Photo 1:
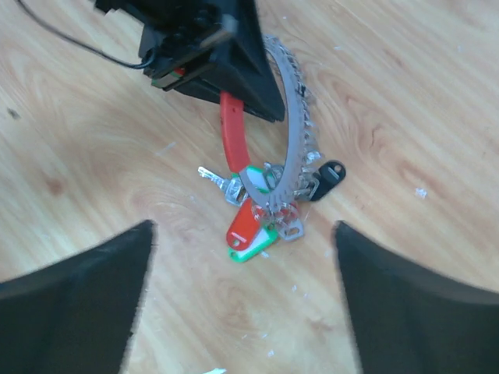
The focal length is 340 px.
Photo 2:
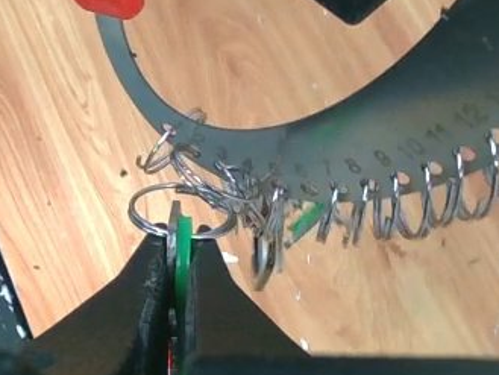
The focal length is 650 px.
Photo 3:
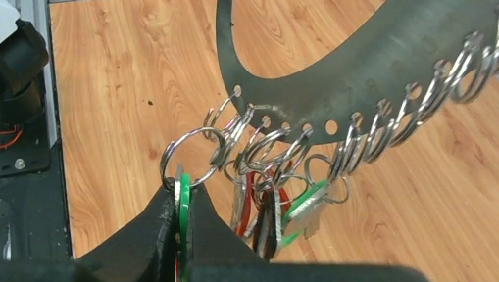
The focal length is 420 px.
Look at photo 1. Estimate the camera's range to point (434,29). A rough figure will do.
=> 343 millimetres
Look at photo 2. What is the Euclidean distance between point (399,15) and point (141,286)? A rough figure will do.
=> 328 millimetres
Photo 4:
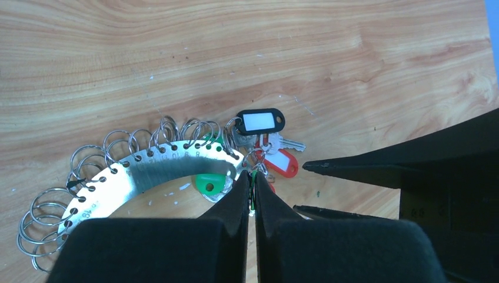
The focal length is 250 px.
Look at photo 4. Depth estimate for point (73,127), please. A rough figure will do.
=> 160 millimetres
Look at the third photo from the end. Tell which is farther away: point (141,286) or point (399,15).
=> point (399,15)
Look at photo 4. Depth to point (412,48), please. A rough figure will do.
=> 337 millimetres
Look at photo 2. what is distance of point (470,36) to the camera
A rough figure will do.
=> 103 millimetres
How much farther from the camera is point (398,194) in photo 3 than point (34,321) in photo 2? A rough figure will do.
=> 208 millimetres
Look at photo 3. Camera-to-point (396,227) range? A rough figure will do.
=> 551 millimetres
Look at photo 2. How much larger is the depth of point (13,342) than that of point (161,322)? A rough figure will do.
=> 281 millimetres
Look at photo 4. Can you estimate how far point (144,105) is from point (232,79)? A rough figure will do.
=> 73 millimetres
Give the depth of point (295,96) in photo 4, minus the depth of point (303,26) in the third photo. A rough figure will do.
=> -511 millimetres
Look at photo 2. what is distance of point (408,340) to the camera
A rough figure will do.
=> 362 millimetres
